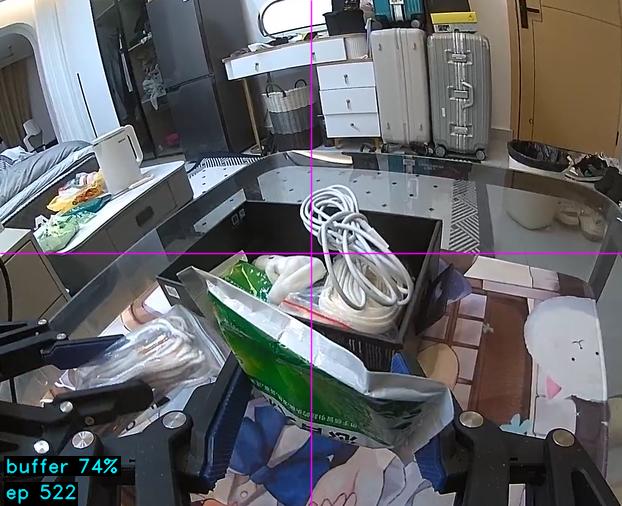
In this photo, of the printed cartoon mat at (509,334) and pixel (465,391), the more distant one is the printed cartoon mat at (509,334).
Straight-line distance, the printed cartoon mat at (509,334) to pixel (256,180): 505 mm.
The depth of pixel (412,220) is 230 mm.
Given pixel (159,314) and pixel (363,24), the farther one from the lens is pixel (363,24).
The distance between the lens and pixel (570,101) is 1515 mm.
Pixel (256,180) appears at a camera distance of 600 mm.
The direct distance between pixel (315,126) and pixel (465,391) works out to 2123 mm.
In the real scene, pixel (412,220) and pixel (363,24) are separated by 1882 mm, point to point.
